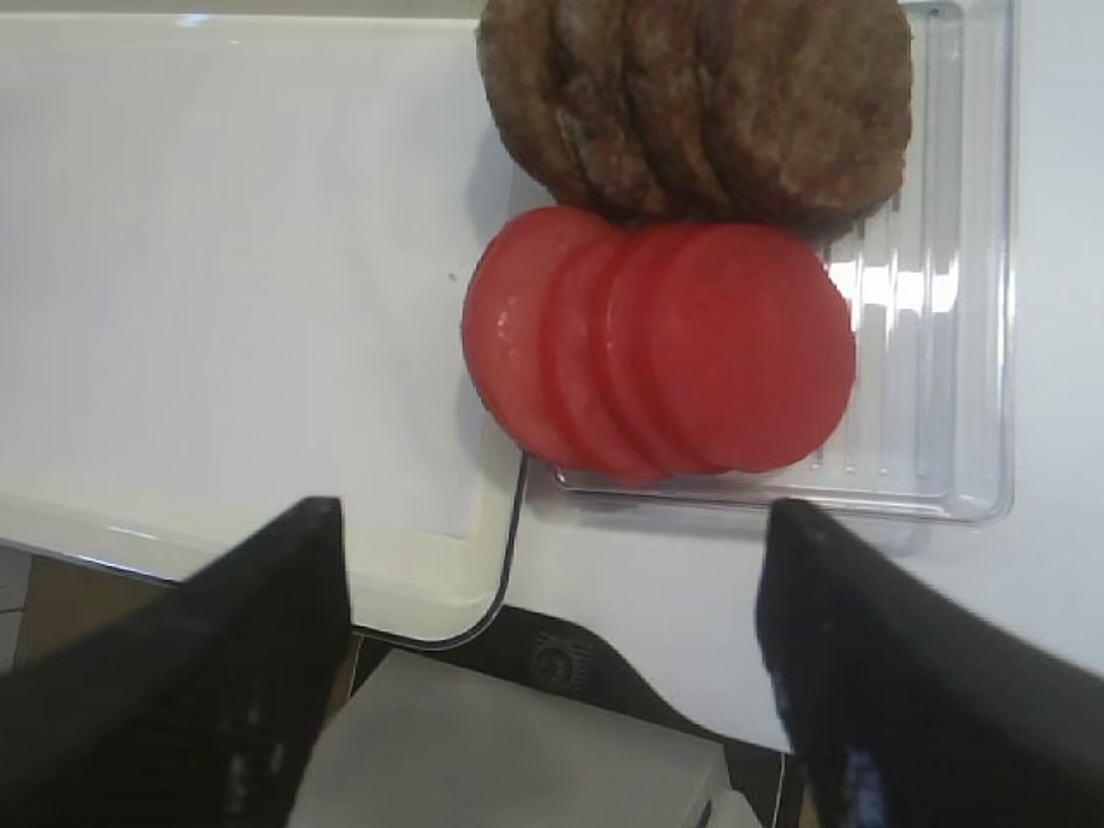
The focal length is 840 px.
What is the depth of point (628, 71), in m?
0.246
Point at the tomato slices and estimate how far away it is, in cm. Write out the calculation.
Position in the image: (664, 345)
Edge pixels: (645, 485), (670, 224)
Span in the image = √((670 − 645)² + (485 − 224)²) = 262 px
Physical span ≈ 8.2 cm
Distance = focal length × physical span / span in the image = 840 × 8.2 / 262 = 26.3 cm
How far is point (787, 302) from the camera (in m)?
0.266
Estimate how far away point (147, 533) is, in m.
0.359
